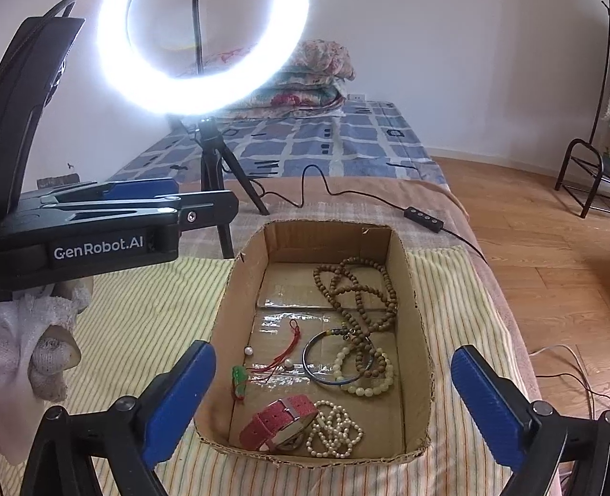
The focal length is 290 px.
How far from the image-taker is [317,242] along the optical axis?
367mm

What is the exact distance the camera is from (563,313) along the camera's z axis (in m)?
0.634

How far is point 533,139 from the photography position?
1349 millimetres

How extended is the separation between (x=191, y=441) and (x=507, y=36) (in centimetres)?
199.1

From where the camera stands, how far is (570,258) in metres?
0.821

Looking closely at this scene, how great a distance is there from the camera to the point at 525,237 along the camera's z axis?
94.3 centimetres

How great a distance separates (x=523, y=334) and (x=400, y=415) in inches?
25.72

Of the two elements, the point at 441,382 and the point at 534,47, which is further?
the point at 534,47

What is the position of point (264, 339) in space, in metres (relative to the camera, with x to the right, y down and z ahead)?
(-0.044, 0.096, 0.297)

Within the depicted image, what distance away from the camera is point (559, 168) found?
1.394m

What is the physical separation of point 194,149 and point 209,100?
2.042 feet

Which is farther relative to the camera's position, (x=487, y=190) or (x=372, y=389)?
(x=487, y=190)

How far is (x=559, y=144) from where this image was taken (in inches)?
51.18

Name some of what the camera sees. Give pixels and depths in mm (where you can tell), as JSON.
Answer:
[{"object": "tangled wooden bead necklace", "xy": [357, 290]}, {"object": "cardboard box", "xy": [407, 291], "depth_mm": 276}]

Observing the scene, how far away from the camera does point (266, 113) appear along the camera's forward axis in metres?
1.092

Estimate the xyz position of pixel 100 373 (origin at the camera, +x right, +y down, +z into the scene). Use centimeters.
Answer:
(-24.7, 14.4, 26.2)

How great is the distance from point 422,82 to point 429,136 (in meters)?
0.336

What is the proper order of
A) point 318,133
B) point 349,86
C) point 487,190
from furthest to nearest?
point 349,86 > point 487,190 > point 318,133
